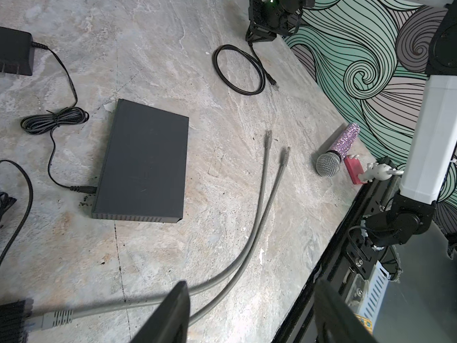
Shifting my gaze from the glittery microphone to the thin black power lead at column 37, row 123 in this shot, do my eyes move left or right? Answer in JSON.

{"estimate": "left"}

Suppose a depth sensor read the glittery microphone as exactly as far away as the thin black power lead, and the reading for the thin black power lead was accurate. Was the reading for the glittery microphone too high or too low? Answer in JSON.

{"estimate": "too low"}

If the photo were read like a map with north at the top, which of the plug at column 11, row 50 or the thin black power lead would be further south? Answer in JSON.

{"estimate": "the thin black power lead"}

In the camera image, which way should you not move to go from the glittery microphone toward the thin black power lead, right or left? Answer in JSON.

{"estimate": "right"}

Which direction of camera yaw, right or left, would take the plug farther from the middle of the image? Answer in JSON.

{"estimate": "right"}

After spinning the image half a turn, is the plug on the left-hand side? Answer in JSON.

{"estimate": "no"}

